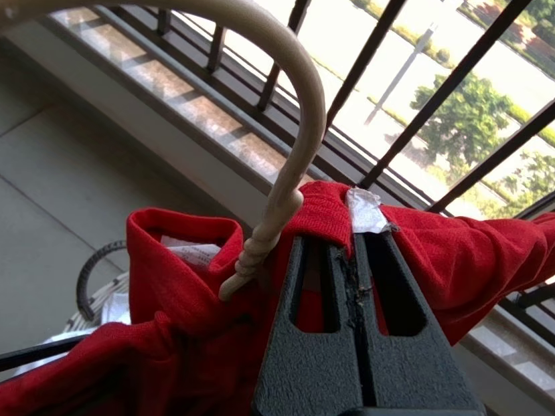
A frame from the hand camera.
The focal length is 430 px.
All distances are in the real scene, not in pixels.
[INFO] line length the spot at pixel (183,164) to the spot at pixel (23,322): 45.9 cm
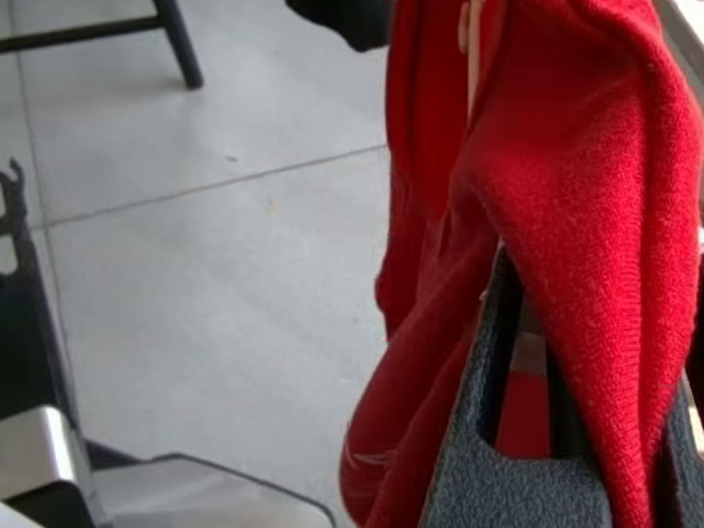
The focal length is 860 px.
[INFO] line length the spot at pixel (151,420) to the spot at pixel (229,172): 37.6 cm
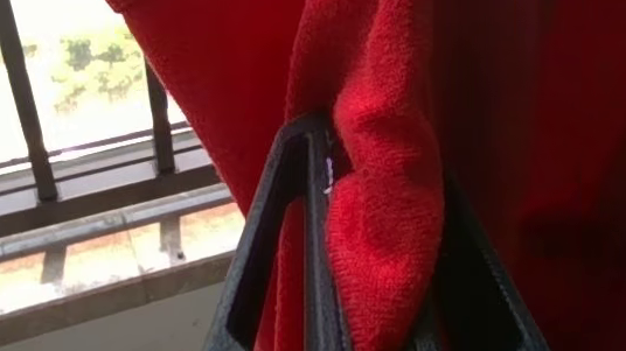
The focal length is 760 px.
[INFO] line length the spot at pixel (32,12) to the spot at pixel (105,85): 11.6 cm
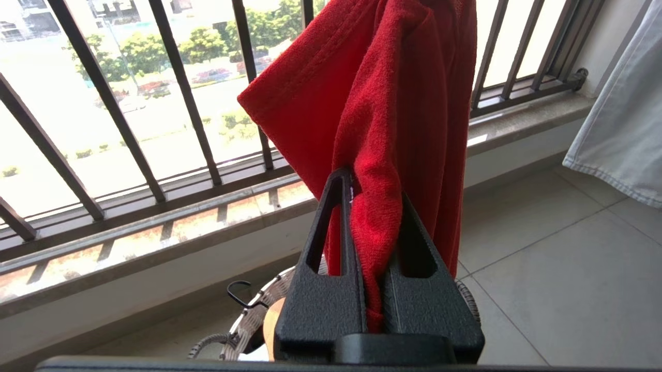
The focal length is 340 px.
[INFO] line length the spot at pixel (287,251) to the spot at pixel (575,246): 88.7 cm
